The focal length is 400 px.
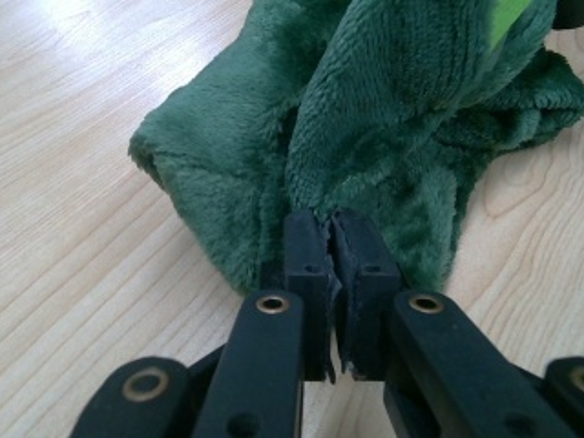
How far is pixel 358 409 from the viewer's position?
0.397 ft

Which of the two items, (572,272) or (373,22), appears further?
(572,272)

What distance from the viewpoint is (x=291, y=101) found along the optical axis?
116 mm

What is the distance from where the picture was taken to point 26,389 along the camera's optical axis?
0.427 feet

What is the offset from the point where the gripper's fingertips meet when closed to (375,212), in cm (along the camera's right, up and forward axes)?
(1.8, 0.9, 0.8)

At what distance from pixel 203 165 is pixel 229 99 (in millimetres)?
23

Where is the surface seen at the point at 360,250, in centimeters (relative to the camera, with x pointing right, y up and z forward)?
(1.4, -0.7, 8.4)

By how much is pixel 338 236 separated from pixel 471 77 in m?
0.06

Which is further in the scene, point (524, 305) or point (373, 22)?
point (524, 305)

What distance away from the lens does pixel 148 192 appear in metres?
0.17

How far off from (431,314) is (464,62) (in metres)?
0.07

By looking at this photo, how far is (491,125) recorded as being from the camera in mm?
164

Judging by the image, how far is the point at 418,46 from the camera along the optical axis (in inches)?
3.89

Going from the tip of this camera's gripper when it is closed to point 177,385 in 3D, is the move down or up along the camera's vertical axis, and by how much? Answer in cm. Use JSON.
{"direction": "down", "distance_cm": 1.7}

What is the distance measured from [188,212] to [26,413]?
0.09 meters

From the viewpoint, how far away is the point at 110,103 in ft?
0.69

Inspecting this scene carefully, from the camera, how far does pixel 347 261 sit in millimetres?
85

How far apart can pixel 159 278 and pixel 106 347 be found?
3.0cm

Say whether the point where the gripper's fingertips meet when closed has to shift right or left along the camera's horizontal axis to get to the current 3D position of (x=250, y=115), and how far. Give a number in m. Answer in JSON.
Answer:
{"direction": "left", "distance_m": 0.019}

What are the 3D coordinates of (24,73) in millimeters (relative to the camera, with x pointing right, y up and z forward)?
(-158, 86, 229)

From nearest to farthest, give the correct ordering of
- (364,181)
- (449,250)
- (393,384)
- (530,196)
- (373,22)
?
(393,384)
(373,22)
(364,181)
(449,250)
(530,196)

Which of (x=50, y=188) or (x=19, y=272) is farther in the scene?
(x=50, y=188)

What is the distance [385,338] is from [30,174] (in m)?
0.18

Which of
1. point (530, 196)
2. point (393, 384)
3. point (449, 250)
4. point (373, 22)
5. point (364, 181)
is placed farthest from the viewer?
point (530, 196)

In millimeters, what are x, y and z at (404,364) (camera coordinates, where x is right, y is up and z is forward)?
(20, -26, 70)

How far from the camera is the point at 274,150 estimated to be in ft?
0.38

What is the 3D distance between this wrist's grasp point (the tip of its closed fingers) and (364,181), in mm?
24
